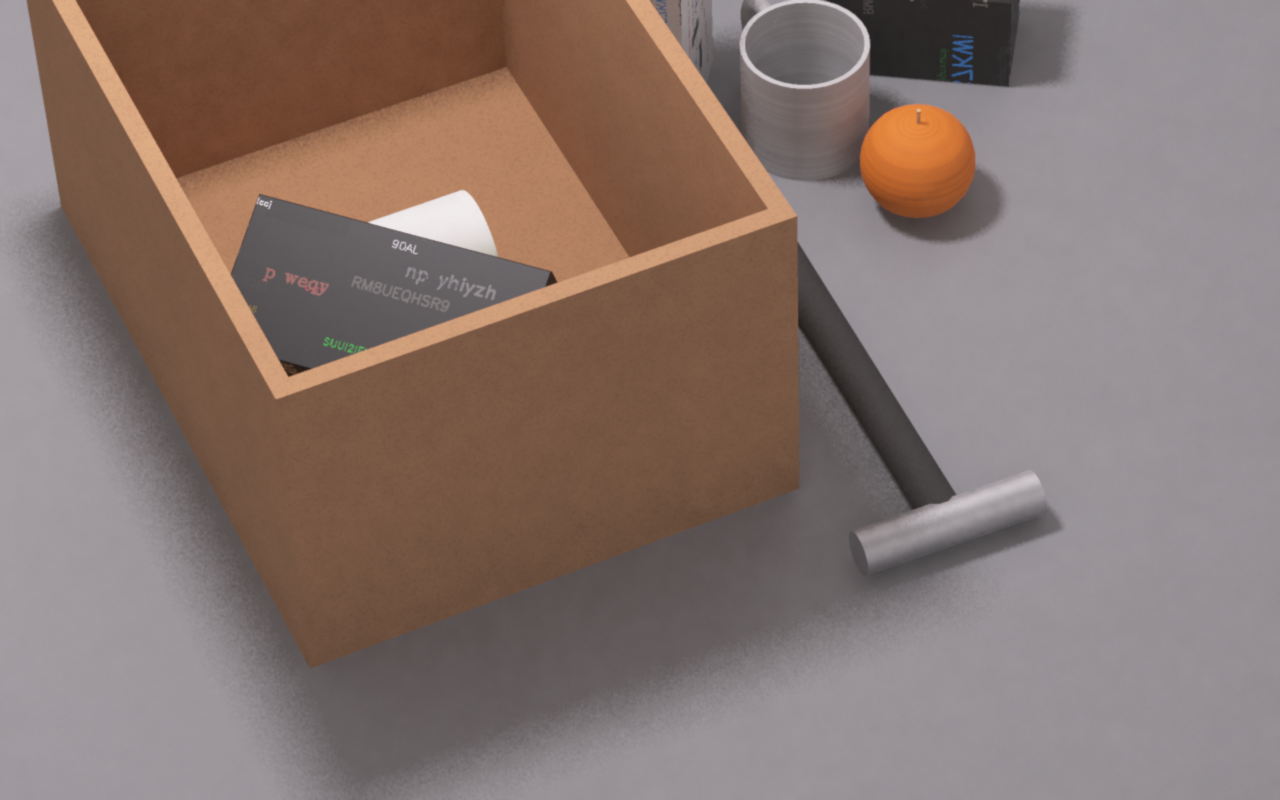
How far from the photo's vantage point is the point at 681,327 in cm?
260.3

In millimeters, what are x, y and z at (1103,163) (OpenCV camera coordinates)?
(279, -142, 2912)

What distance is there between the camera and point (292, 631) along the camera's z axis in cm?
267.6

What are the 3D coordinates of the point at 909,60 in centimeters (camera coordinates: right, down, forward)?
(16.5, -20.7, 295.4)

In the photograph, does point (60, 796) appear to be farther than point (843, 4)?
No

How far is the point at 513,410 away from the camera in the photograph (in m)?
2.590

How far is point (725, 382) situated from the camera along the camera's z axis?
265.1 cm

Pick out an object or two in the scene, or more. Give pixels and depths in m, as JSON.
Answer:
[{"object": "mug", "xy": [804, 87], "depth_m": 2.853}]

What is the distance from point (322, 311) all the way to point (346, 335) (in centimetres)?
2.0

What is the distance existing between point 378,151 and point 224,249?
12.0 centimetres

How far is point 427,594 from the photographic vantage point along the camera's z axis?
2665 mm

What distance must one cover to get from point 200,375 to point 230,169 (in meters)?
0.280

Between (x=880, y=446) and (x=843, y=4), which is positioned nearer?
(x=880, y=446)

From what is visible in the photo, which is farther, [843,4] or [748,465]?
[843,4]

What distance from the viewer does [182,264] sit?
8.584 feet

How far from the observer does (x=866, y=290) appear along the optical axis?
9.339 feet

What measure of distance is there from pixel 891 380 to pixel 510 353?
1.056 feet

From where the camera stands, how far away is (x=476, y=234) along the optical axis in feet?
9.133
